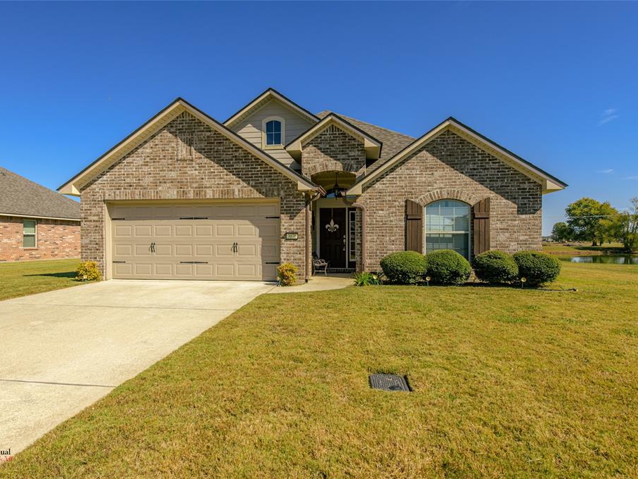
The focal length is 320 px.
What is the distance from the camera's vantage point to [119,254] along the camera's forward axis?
11116mm

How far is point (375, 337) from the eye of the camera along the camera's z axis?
497cm

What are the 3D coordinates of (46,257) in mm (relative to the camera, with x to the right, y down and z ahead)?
(-18230, 1158, 20766)

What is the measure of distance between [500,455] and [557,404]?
45.7 inches

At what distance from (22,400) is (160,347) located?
1608 mm

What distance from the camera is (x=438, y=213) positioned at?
1126 cm

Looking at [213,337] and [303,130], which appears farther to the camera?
[303,130]

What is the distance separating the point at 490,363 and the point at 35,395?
5063 mm

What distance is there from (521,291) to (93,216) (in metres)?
13.6

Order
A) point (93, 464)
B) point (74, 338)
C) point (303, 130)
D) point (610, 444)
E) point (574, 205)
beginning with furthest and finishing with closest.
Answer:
1. point (574, 205)
2. point (303, 130)
3. point (74, 338)
4. point (610, 444)
5. point (93, 464)

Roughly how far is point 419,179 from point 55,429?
1093 cm

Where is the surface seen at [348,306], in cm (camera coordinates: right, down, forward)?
(64, 145, 706)

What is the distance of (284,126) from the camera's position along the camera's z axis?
1458 cm

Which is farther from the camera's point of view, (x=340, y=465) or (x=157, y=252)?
(x=157, y=252)

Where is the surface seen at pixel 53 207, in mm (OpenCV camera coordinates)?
(-18998, -2329, 22293)

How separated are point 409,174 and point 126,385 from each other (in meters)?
10.2

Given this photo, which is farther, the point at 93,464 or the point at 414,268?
the point at 414,268

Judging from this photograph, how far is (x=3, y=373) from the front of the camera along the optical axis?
12.0 ft

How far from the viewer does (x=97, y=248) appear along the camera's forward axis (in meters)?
10.9

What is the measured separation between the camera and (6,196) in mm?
19718

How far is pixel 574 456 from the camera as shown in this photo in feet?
8.07

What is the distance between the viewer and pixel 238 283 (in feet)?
33.9

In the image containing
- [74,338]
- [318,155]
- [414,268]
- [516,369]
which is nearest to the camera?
[516,369]
